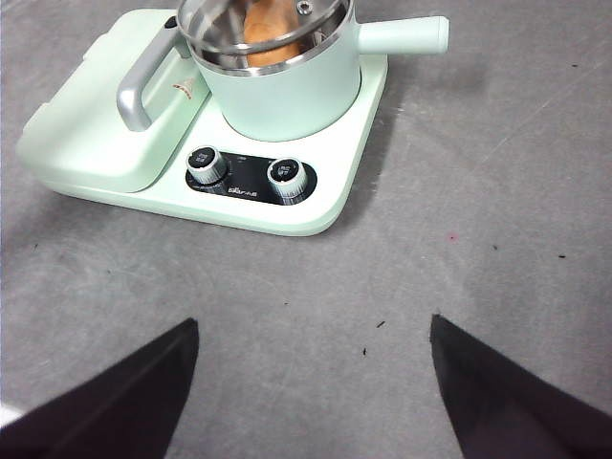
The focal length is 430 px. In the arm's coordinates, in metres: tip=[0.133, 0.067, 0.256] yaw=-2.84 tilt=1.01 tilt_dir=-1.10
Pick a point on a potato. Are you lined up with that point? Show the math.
Potato: at (272, 27)
Where the gripper would land if it went straight down: (396, 457)
Error right in the picture ≈ -0.062 m
Error up in the picture ≈ 0.320 m
Picture right, in the arm's axes = (cos(yaw), sin(yaw)) = (cos(-2.84), sin(-2.84)) = (-0.955, -0.297)
Picture up, in the arm's axes = (-sin(yaw), cos(yaw)) = (0.297, -0.955)
Move = error right × picture right + error up × picture up = -0.062 × (-0.955, -0.297) + 0.320 × (0.297, -0.955) = (0.154, -0.287) m
Target = tip + move = (0.133, 0.067) + (0.154, -0.287) = (0.287, -0.220) m
Distance to move = √(0.154² + (-0.287)²) = 0.326 m
Lined up (within 0.02 m)? 0.326 ≥ 0.02, so no
